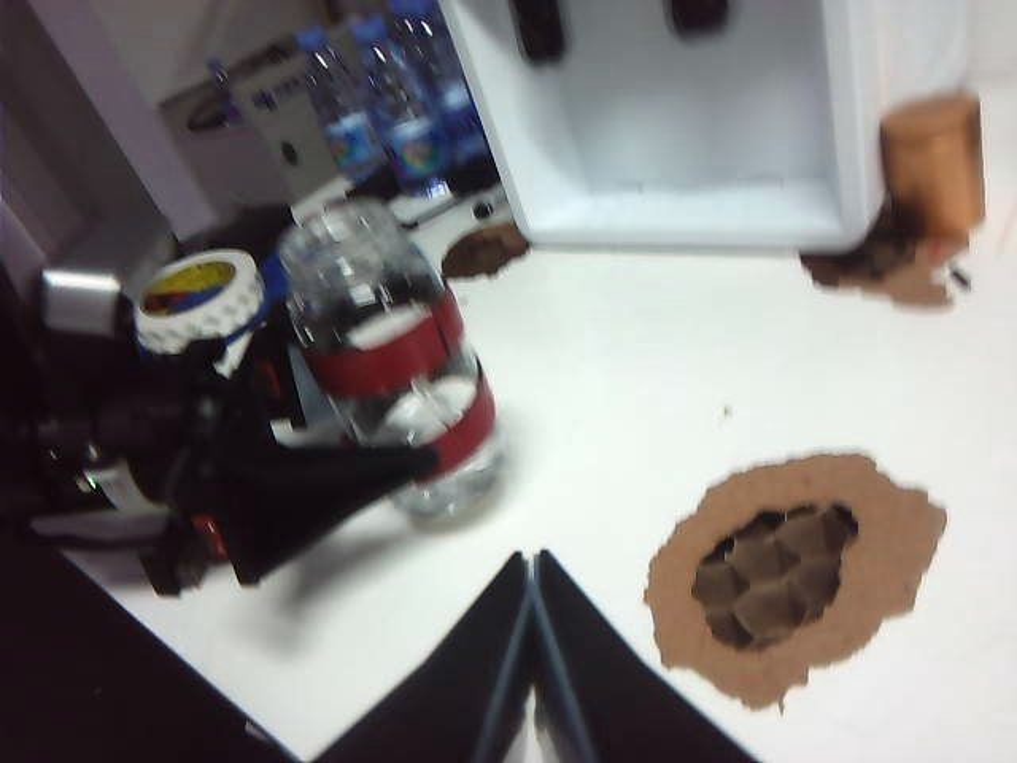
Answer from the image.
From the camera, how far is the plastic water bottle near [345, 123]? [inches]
33.6 inches
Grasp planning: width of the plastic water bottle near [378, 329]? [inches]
2.3 inches
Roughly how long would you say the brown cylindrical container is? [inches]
2.7 inches
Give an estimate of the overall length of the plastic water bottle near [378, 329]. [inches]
5.3 inches
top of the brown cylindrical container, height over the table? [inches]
2.4 inches
